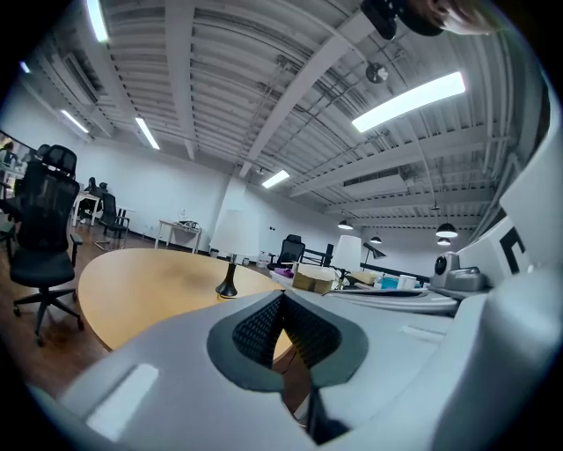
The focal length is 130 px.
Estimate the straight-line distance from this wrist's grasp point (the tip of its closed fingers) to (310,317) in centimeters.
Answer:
3.6

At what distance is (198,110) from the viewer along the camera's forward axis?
189.2 centimetres

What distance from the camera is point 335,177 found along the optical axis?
2.971m

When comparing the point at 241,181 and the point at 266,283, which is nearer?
the point at 266,283

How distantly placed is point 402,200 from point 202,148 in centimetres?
596.0

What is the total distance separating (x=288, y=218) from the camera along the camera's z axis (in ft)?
16.488

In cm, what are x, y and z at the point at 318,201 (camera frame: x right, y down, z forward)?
(163.6, -98.4, 555.6)

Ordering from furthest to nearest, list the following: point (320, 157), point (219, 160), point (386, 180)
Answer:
point (219, 160)
point (320, 157)
point (386, 180)

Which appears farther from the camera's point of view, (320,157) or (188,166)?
(188,166)

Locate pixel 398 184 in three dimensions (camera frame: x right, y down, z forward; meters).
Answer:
(2.452, -0.816, 2.136)

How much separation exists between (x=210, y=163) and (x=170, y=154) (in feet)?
4.382

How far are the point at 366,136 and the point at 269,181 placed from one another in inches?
91.19

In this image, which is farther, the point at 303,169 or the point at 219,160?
the point at 219,160

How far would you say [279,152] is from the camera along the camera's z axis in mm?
2976

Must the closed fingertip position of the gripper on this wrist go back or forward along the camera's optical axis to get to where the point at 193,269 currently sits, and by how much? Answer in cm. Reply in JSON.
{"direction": "forward", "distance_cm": 55.9}

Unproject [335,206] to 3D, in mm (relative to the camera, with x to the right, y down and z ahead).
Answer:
(2264, -714, 5151)

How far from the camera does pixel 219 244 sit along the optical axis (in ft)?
1.571

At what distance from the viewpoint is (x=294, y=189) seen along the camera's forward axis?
4.660 meters

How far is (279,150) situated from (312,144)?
838mm

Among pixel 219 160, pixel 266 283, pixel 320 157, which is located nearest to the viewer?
pixel 266 283

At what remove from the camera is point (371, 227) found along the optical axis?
206.22 inches

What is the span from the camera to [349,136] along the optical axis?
6.283 feet

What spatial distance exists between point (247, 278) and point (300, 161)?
310.0 centimetres

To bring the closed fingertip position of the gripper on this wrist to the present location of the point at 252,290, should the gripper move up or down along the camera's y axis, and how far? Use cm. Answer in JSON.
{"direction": "down", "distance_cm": 29.6}

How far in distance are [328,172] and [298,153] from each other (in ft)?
3.106

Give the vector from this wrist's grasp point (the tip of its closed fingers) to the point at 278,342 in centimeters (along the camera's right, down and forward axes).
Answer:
(-1.3, 28.7, 19.7)

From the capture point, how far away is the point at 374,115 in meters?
0.921
